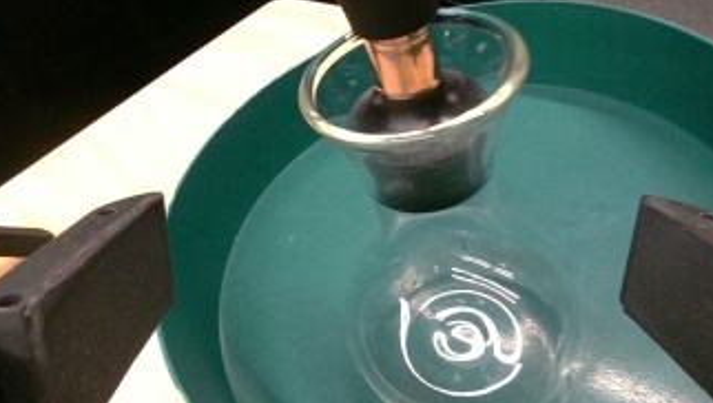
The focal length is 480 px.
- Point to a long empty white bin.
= Not in frame.
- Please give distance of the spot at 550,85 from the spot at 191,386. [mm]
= 267
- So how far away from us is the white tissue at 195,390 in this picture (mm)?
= No white tissue visible.
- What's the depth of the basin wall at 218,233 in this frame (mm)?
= 274
